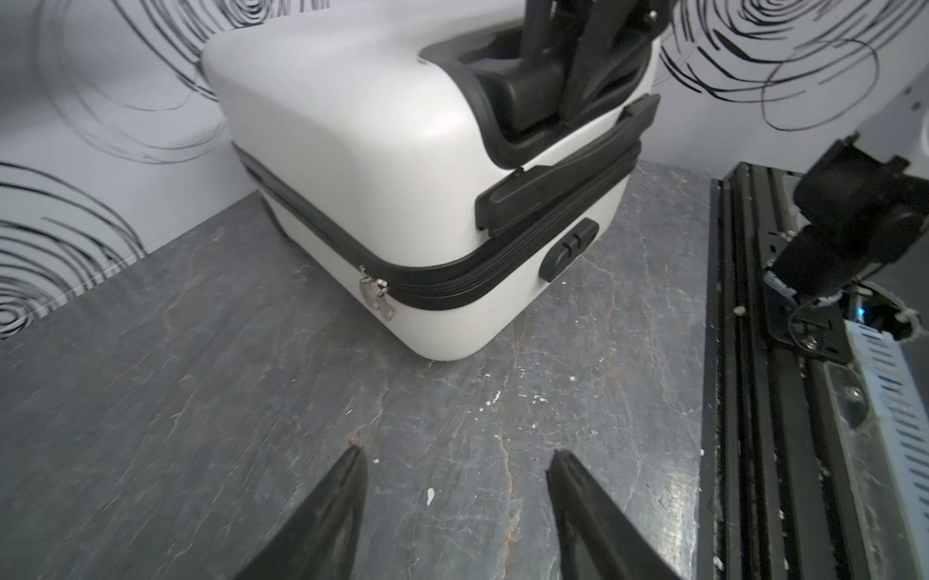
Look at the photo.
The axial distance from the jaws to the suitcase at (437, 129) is 11.4 cm.
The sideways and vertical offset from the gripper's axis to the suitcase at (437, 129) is 1.2 cm left and 8.2 cm up.
